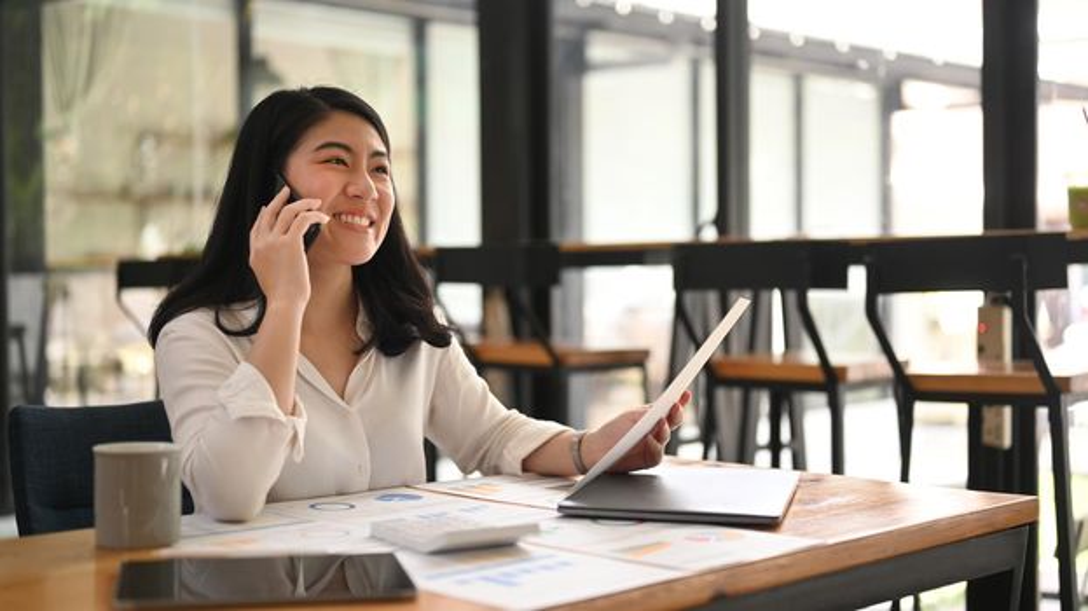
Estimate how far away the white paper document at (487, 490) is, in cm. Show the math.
Opposite edges: (424, 484), (564, 499)
Physical size ≈ 17.9 cm
Size in the image = √((564 − 424)² + (499 − 484)²) = 141 px
Focal length ≈ 1430 px
Depth = focal length × physical size / size in the image = 1430 × 17.9 / 141 = 181.5 cm
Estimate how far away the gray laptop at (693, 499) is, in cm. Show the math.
Opposite edges: (564, 498), (789, 508)
Physical size ≈ 25.8 cm
Size in the image = √((789 − 564)² + (508 − 498)²) = 225 px
Depth = focal length × physical size / size in the image = 1430 × 25.8 / 225 = 164.0 cm
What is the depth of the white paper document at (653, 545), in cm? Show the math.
Opposite edges: (528, 537), (790, 552)
Physical size ≈ 26.1 cm
Size in the image = √((790 − 528)² + (552 − 537)²) = 262 px
Depth = focal length × physical size / size in the image = 1430 × 26.1 / 262 = 142.5 cm
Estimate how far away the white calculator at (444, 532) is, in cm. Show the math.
Opposite edges: (370, 532), (537, 532)
Physical size ≈ 16.3 cm
Size in the image = 537 − 370 = 167 px
Depth = focal length × physical size / size in the image = 1430 × 16.3 / 167 = 139.6 cm
